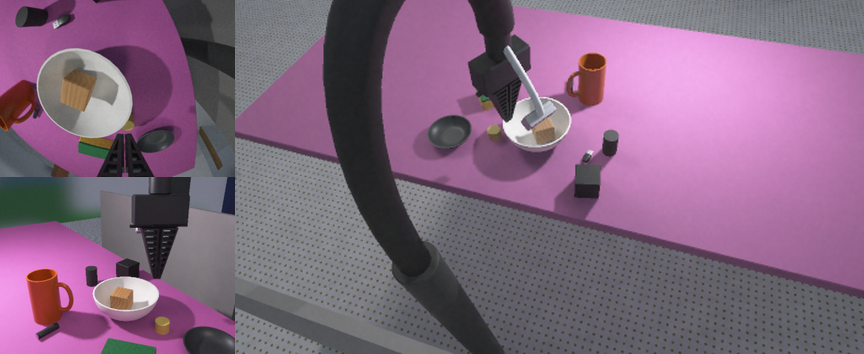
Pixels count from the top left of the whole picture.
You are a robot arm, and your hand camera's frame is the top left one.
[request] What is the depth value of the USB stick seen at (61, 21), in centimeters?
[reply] I'd estimate 13.4 centimeters.
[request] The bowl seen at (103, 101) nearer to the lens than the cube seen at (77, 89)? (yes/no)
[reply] no
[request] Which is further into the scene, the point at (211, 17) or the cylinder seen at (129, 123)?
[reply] My answer is the point at (211, 17).
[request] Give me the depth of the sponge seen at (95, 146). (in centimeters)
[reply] 23.0 centimeters, roughly.
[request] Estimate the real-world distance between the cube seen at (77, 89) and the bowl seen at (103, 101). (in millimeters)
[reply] About 70 millimeters apart.
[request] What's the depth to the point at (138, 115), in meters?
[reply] The point at (138, 115) sits about 0.221 meters away.
